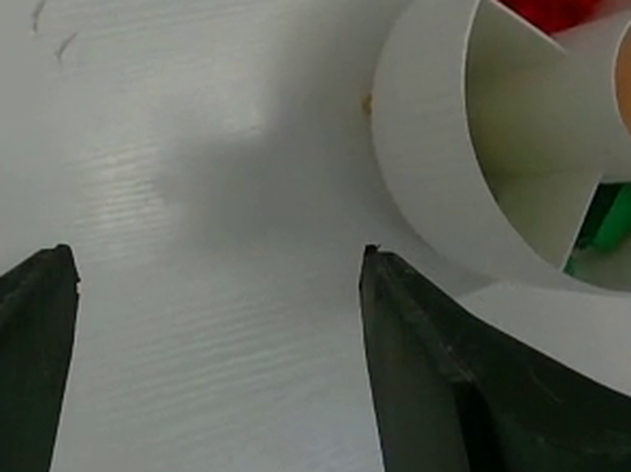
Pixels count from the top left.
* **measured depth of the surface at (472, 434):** 3.0 inches.
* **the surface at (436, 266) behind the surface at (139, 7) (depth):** 2.2 inches.
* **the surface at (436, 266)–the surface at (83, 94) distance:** 7.0 inches.
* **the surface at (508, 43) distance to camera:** 12.5 inches.
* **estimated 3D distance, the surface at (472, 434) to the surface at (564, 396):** 0.5 inches.
